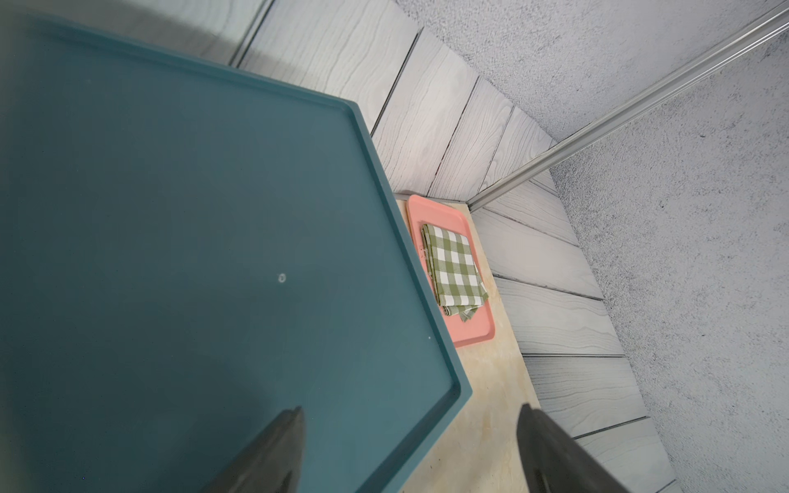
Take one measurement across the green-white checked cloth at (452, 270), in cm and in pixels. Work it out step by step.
Real span ≈ 19.3 cm
Endpoints: (437, 227), (469, 318)
Span in the image = sqrt((469 - 437)^2 + (318 - 227)^2) = 96 px
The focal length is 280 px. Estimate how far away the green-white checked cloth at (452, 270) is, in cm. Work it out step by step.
Depth = focal length * real span / span in the image = 280 * 19.3 / 96 = 56.3 cm
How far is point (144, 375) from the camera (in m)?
0.093
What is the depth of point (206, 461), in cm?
9.4
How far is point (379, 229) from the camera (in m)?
0.186
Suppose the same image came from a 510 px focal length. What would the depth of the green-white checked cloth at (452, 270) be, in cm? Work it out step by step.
Depth = focal length * real span / span in the image = 510 * 19.3 / 96 = 102.5 cm
